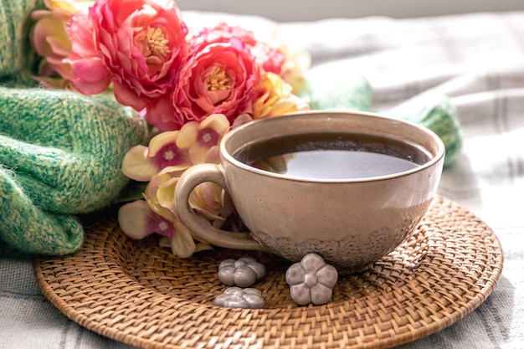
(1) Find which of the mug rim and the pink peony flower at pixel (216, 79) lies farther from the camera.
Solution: the pink peony flower
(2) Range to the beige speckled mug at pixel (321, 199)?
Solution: 53 cm
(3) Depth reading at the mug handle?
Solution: 58 cm
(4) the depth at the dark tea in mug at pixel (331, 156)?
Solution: 60 cm
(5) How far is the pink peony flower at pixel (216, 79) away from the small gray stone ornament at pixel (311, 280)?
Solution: 14 cm
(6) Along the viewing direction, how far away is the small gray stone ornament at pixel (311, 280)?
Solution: 54 cm
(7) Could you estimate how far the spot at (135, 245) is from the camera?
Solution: 62 cm
